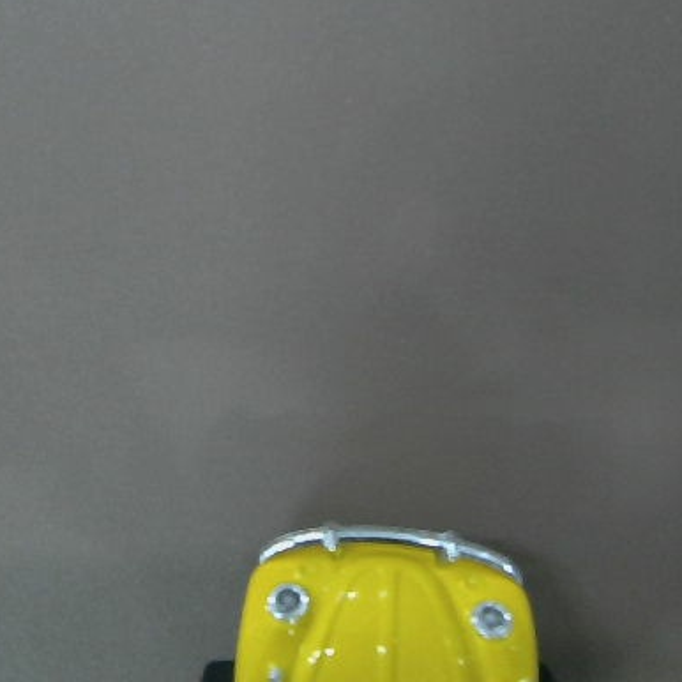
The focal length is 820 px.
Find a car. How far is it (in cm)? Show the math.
Location: (348, 603)
Edges: (244, 603), (529, 603)
Size in pixels = 529 - 244 = 285 px
Actual size ≈ 4.5 cm
Distance from the camera = focal length · actual size / size in pixels = 820 · 4.5 / 285 = 12.9 cm
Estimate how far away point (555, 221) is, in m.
0.145
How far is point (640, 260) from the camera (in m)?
0.144
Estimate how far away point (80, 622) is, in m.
0.162
